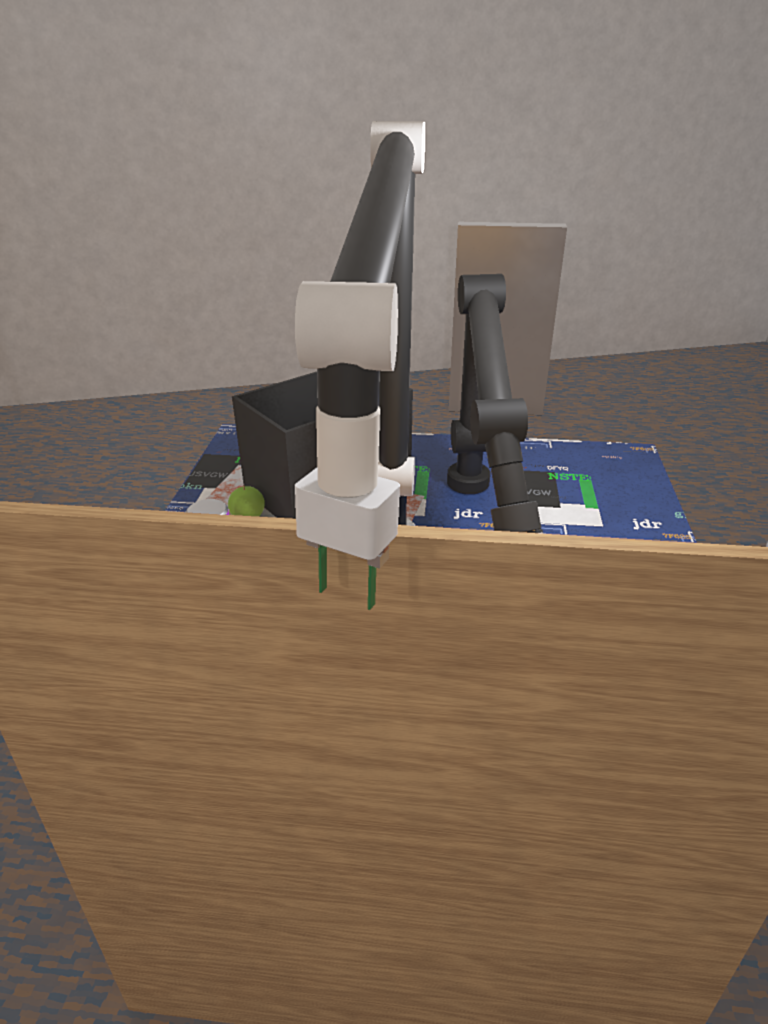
<question>Does the camera see point x=510, y=451 at a greater distance than point x=70, y=910? Return a boolean.</question>
<answer>False</answer>
<question>If I'm looking through this camera, how far away is point x=189, y=509 (feet)? A rough figure will do. Just the number.</question>
<answer>4</answer>
<question>Depth to point x=346, y=459, please. Give it in feet. A rough figure will do. Just the number.</question>
<answer>2</answer>
<question>In this picture, how far from the camera is point x=52, y=150 (feet)? A rough figure will do. Just the number.</question>
<answer>11</answer>
<question>So how far is point x=189, y=509 from point x=70, y=910 (feet)? A rough figure will do. Just the number.</question>
<answer>3</answer>
